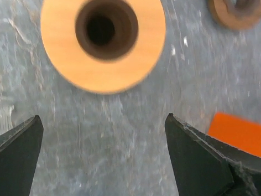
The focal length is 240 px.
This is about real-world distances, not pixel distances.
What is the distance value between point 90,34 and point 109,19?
1.01 inches

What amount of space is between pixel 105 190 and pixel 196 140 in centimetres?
28.8

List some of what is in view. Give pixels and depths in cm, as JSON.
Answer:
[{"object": "dripper", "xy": [103, 25], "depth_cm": 24.4}]

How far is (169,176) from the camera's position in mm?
397

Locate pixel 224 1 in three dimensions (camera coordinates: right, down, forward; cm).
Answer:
(12.9, -13.4, 34.2)

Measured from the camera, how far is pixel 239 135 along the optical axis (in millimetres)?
351

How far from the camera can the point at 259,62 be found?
42.2 cm

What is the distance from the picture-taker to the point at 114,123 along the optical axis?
0.343 m

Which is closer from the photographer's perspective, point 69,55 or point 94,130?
point 69,55

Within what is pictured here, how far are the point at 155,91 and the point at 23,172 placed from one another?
0.266 metres

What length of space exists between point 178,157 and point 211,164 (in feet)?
0.133

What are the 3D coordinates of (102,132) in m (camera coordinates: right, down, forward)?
(-0.040, 0.049, 0.338)

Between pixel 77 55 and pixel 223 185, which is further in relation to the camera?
pixel 77 55

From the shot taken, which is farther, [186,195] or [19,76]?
[19,76]

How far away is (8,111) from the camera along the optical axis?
0.285 metres

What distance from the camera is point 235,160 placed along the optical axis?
0.084 meters

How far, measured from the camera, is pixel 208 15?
1.208 ft

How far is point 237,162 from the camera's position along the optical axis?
8.1 cm
